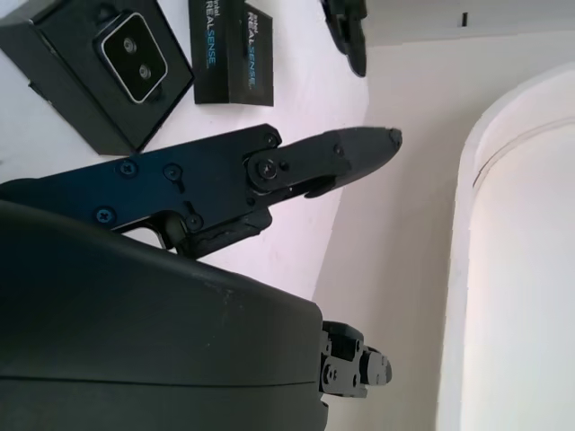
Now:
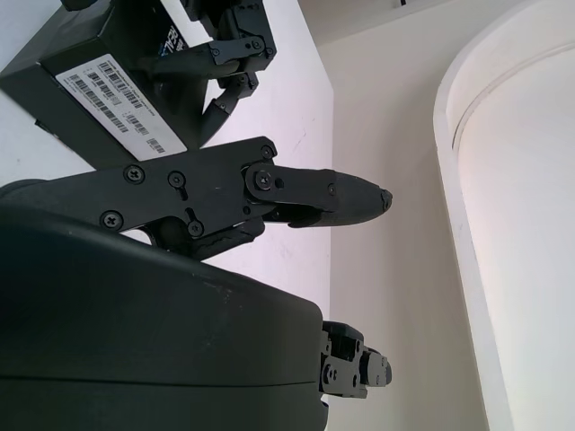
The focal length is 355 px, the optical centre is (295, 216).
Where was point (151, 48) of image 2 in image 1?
moved
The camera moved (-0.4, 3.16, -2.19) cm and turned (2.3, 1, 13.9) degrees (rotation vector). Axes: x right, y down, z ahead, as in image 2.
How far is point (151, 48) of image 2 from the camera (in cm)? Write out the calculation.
Match in image 1: it moved, so can't triangulate
Estimated depth ~ 23.6 cm
